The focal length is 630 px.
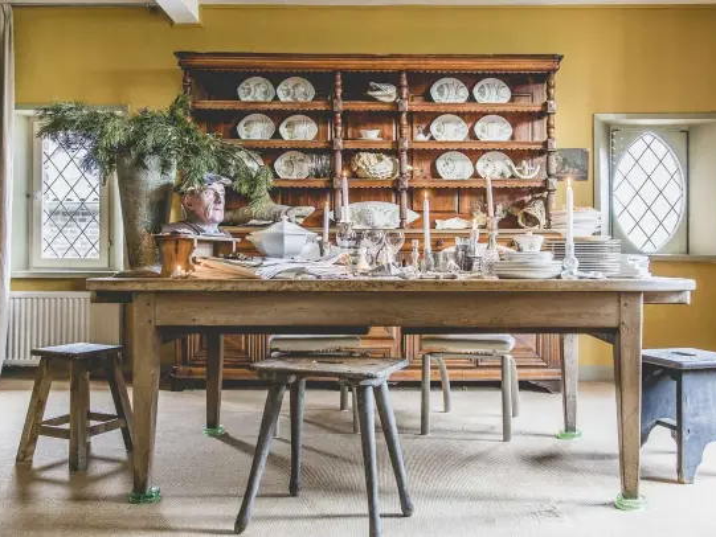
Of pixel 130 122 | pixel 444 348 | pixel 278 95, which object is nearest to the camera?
pixel 130 122

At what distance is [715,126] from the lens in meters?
4.82

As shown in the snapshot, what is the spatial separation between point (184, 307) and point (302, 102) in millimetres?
2710

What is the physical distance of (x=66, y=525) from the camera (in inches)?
80.2

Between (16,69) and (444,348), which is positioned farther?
(16,69)

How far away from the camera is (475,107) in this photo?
4514 millimetres

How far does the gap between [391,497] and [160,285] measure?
43.9 inches

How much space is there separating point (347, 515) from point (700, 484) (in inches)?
54.6

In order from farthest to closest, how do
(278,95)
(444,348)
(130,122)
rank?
(278,95) > (444,348) > (130,122)

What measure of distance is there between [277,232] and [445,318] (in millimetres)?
739

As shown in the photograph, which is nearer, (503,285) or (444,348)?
(503,285)

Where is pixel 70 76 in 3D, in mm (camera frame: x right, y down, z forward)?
(-2202, -1477, 4812)

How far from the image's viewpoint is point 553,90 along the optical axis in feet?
14.7

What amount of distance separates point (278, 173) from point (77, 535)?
10.3 feet

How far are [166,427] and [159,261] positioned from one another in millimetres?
1207

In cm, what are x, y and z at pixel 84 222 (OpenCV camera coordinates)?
(-215, -36, 493)

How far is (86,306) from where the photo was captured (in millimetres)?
4684

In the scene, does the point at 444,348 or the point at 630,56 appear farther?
the point at 630,56

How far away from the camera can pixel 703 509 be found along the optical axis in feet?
7.14

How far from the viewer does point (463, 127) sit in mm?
4744

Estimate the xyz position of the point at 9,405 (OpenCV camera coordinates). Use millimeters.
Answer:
(-2137, 841, 3850)

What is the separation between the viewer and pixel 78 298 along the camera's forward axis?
4.68 m

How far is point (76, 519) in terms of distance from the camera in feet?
6.86
